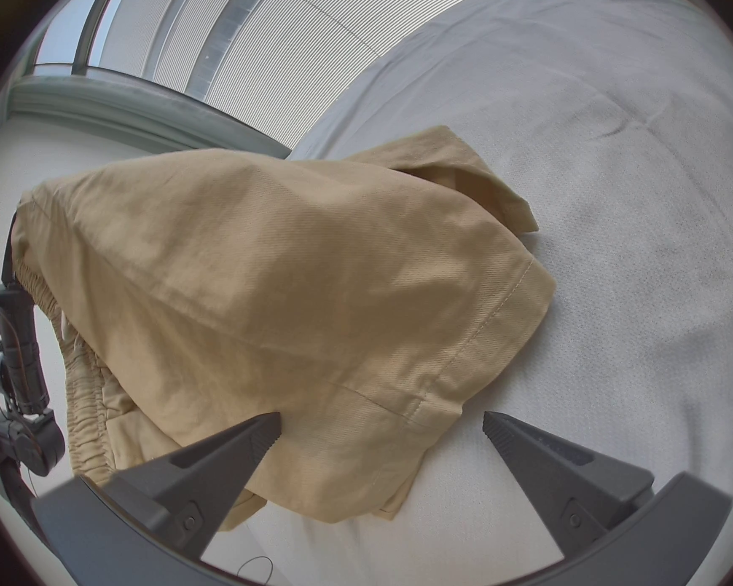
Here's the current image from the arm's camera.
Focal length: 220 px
The range from the camera to the spot at pixel (x=531, y=143) is 10.5 centimeters.
In the real scene, the spot at pixel (x=563, y=269) and the spot at pixel (x=473, y=457) are separated by 10.5 centimeters, point to point.
The segment joining the spot at pixel (x=519, y=380) and the spot at pixel (x=522, y=412) has a length of 1.5 centimeters.
